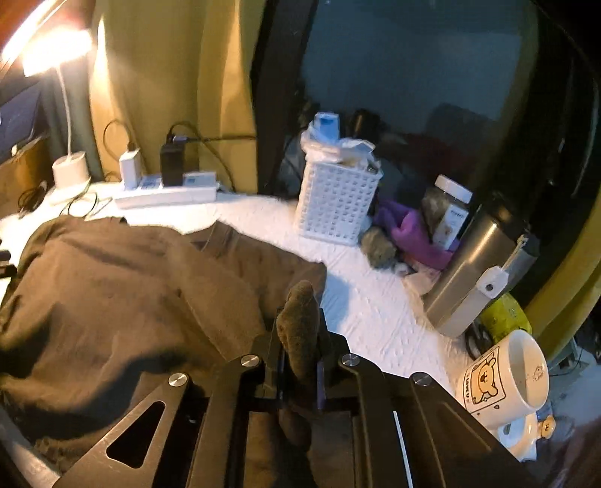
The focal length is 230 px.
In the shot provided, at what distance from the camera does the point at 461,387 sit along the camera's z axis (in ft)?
0.57

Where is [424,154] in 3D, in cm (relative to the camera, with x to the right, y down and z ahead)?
(31.1, -25.7, 47.0)

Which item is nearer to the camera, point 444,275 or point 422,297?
point 444,275

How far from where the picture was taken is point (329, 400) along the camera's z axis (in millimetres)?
63

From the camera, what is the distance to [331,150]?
247 mm

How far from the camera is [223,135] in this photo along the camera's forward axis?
309 mm

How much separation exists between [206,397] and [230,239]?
227mm

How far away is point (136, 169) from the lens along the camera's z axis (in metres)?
0.30

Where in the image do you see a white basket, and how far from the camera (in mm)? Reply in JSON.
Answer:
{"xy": [334, 207], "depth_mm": 295}

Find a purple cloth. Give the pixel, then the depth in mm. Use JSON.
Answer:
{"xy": [413, 233], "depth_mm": 283}

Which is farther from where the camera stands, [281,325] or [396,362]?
[396,362]

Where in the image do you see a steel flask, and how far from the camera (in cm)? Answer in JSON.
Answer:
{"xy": [473, 270], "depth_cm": 17.7}

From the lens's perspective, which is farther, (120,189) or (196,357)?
(120,189)

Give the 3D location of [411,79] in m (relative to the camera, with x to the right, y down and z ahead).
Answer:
(0.235, -0.374, 0.332)

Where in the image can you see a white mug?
(503, 372)

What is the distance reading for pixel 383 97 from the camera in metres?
0.38

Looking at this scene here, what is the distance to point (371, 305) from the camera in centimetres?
25.6

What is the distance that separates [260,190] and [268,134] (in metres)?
0.10

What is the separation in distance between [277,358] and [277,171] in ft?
1.10

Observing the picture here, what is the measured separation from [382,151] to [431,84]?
0.730 feet

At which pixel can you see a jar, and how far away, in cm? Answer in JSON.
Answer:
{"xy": [449, 210], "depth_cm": 28.6}

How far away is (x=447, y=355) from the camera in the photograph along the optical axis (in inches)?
8.40
